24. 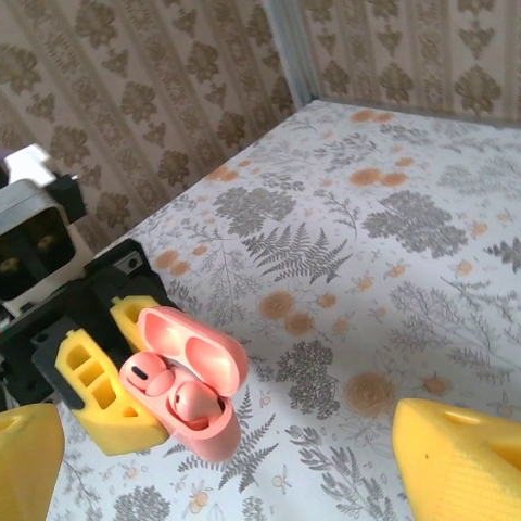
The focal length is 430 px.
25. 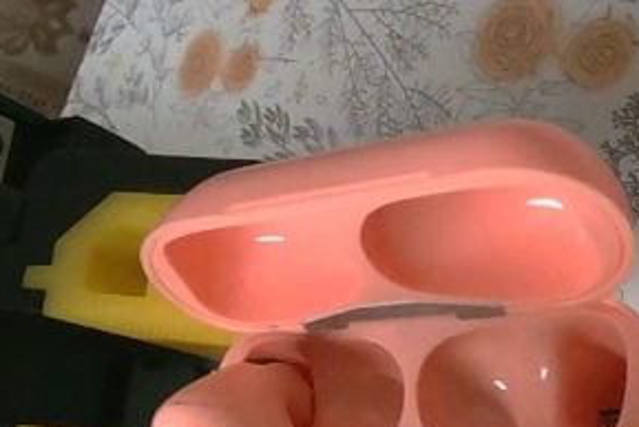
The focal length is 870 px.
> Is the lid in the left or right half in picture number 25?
Right
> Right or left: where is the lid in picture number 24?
Left
